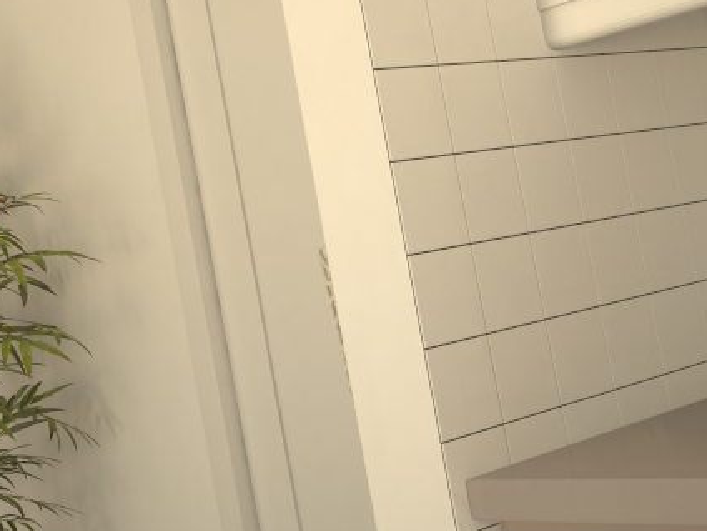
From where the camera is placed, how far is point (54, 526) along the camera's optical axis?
3254 millimetres

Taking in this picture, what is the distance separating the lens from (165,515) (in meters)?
2.94

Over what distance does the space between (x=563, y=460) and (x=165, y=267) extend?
56.2 inches

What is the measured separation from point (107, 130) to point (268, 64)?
47 centimetres

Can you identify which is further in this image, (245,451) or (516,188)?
(245,451)

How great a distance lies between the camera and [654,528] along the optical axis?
1407mm

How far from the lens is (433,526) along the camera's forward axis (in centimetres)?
153

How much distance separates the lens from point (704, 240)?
1.86m

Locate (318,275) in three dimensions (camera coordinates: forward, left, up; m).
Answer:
(2.57, 0.06, -0.02)

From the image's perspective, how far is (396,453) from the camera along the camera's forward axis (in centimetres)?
155

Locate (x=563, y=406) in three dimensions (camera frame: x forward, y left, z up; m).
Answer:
(1.64, -0.23, -0.15)

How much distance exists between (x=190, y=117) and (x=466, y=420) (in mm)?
1370

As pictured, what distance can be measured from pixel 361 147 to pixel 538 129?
0.24 m

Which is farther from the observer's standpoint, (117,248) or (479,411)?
(117,248)

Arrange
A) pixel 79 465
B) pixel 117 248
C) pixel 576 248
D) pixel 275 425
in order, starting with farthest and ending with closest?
1. pixel 79 465
2. pixel 117 248
3. pixel 275 425
4. pixel 576 248

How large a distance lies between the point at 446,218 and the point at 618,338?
297 millimetres

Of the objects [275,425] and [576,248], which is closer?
[576,248]

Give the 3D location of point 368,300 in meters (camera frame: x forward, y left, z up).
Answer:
(1.55, -0.02, -0.04)

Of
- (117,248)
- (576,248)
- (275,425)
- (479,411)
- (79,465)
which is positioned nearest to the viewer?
(479,411)

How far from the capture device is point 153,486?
2.95m

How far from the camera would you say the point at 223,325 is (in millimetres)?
2768

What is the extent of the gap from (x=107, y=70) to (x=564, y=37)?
1417mm

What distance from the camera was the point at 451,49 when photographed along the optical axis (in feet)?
5.19
